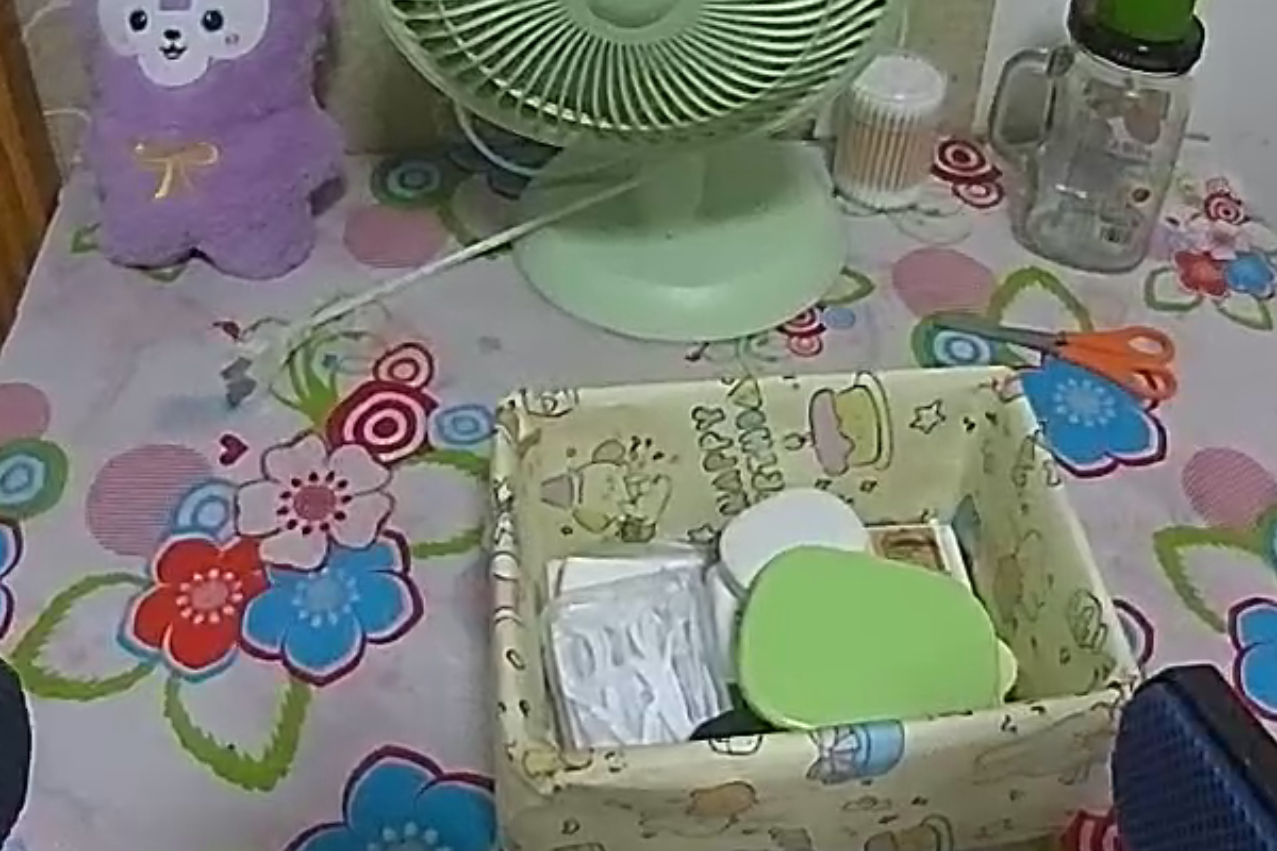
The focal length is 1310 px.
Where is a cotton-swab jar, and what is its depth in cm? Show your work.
Location: (890, 126)
Edges: (849, 202), (921, 57)
Apparent span = √((921 − 849)² + (202 − 57)²) = 162 px
True span ≈ 9.1 cm
Distance from the camera = focal length × true span / apparent span = 1310 × 9.1 / 162 = 73.6 cm
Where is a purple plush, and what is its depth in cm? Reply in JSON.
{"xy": [198, 62], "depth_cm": 61.5}
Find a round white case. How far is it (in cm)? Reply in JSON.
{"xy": [788, 535], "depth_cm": 46.8}
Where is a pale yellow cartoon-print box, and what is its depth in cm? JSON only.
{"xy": [1071, 562], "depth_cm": 40.8}
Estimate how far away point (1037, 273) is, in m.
0.669
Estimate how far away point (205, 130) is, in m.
0.626
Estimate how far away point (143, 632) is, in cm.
49.9
